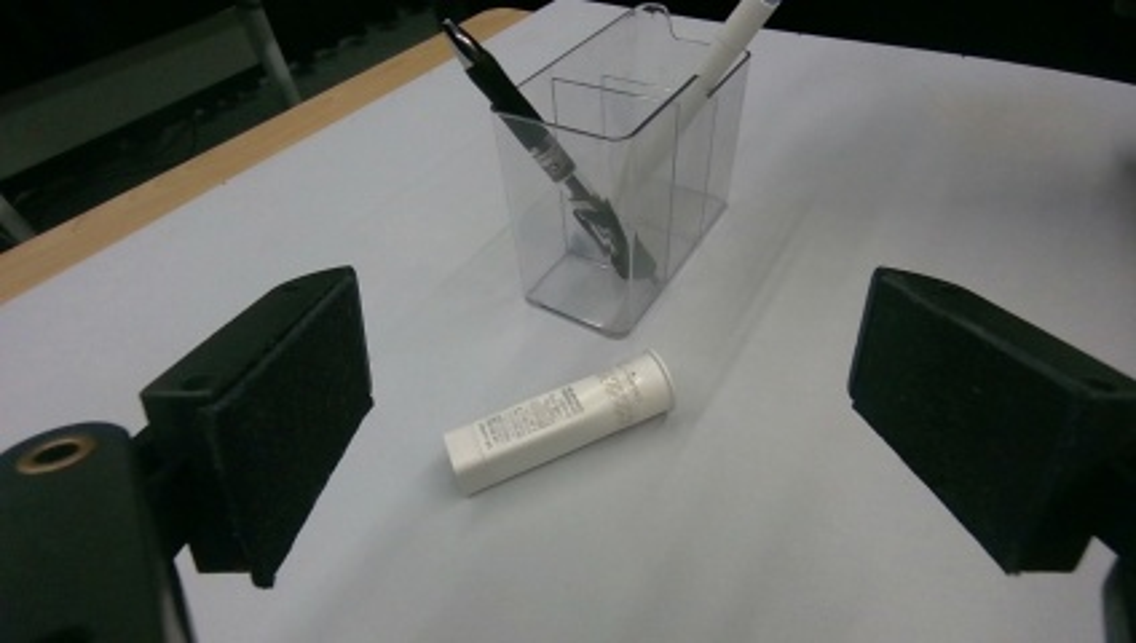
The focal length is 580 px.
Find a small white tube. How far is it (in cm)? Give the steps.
Pixel: (523, 435)
Edge pixels: (452, 466), (668, 376)
Apparent span = sqrt((668 - 452)^2 + (466 - 376)^2) = 234 px
Physical span ≈ 8.7 cm
Distance from the camera = focal length * physical span / apparent span = 580 * 8.7 / 234 = 21.6 cm
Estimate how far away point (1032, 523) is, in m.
0.068
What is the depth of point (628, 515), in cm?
21.1
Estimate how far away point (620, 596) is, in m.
0.192
